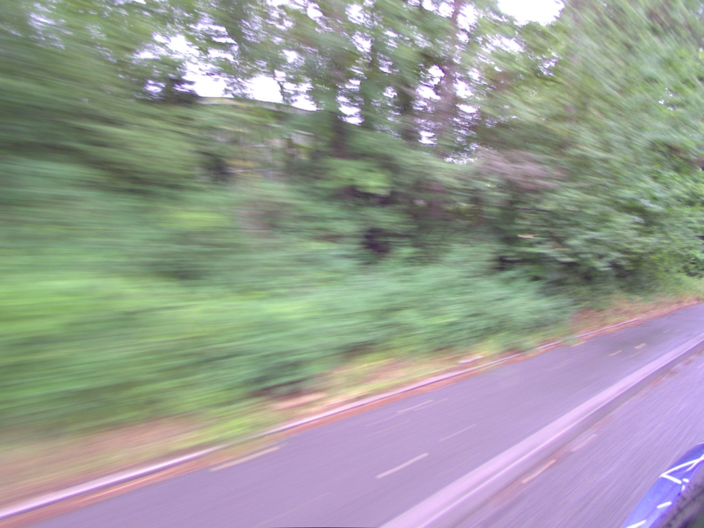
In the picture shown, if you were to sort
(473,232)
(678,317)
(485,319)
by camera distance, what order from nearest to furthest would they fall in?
1. (485,319)
2. (473,232)
3. (678,317)

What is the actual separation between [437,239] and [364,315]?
2724 millimetres

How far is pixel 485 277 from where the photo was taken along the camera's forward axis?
7.62 m

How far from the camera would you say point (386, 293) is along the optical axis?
588 centimetres

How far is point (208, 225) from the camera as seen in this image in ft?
16.3

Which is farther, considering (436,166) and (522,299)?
(436,166)

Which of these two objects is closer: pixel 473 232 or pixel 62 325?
pixel 62 325

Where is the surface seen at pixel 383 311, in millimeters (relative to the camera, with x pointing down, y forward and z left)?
(614, 5928, -411)

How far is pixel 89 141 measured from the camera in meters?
4.23

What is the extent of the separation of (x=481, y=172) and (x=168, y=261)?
579 cm

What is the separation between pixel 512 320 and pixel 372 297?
208cm

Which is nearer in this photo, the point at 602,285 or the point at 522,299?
the point at 522,299

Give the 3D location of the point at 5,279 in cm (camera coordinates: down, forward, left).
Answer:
(10, 290, 241)

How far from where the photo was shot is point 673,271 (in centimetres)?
1652

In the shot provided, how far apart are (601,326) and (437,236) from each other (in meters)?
3.52

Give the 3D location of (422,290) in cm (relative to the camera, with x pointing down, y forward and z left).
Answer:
(34, 591, -93)

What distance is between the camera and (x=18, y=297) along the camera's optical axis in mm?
3012

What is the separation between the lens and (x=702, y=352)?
24.3ft

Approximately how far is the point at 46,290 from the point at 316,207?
585 cm

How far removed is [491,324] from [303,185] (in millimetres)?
5053

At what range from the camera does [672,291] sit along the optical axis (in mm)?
14374

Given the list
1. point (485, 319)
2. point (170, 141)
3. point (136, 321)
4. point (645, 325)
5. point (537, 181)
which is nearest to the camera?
point (136, 321)

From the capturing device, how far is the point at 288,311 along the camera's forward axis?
4.44 metres
